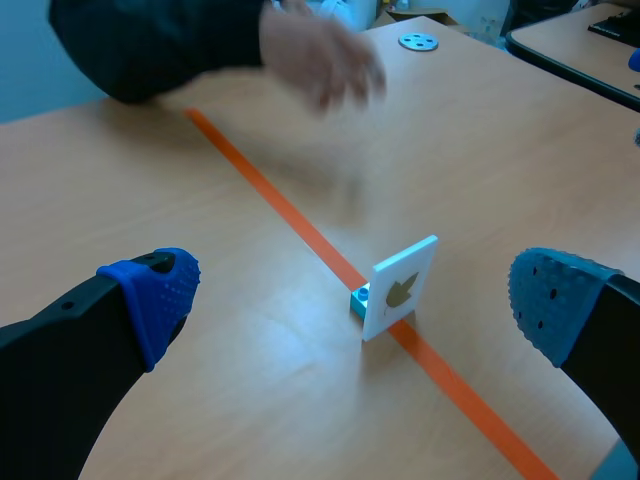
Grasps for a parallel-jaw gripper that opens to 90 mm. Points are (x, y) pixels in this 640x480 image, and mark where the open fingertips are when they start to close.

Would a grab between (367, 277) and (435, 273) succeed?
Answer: No

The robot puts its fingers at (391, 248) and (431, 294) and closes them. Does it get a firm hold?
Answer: Yes

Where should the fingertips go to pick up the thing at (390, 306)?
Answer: [[354, 299], [442, 257]]

